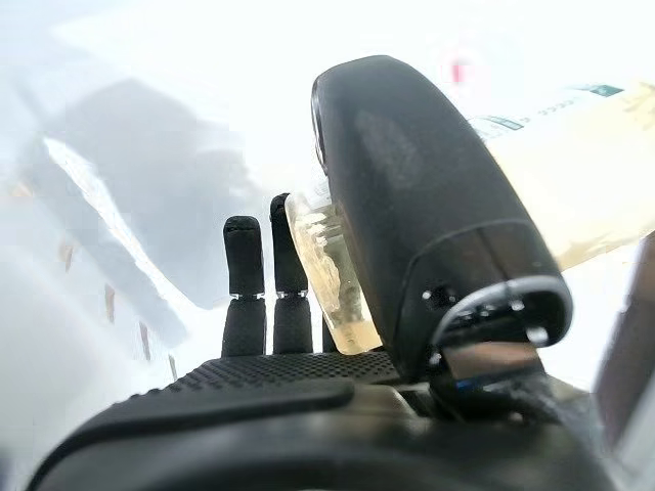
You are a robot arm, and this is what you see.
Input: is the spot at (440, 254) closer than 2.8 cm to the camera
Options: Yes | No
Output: No
